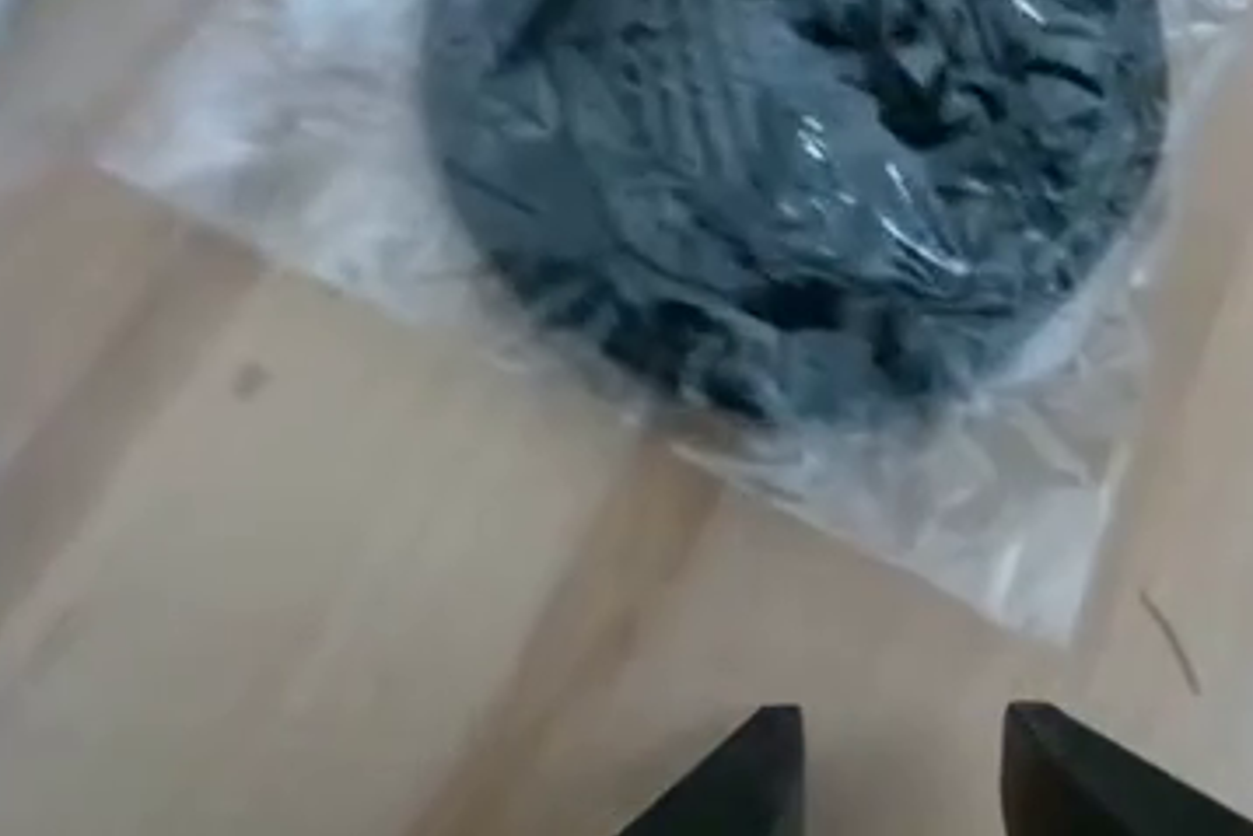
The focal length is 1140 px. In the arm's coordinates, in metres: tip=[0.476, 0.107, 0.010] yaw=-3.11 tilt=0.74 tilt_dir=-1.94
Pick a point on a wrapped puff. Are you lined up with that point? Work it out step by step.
Wrapped puff: pixel (803, 96)
Spot straight below the gripper: (873, 758)
Gap right in the image ≈ -0.011 m
Gap up in the image ≈ 0.070 m
Image right, in the arm's axes = (cos(yaw), sin(yaw)) = (cos(-3.11), sin(-3.11)) = (-1.000, -0.032)
Image up, in the arm's axes = (-sin(yaw), cos(yaw)) = (0.032, -1.000)
Move = gap right × image right + gap up × image up = -0.011 × (-1.000, -0.032) + 0.070 × (0.032, -1.000) = (0.013, -0.070) m
Target = tip + move = (0.476, 0.107) + (0.013, -0.070) = (0.489, 0.037) m
Length of the move = √(0.013² + (-0.070)²) = 0.071 m
Lined up (within 0.02 m)? 0.071 ≥ 0.02, so no
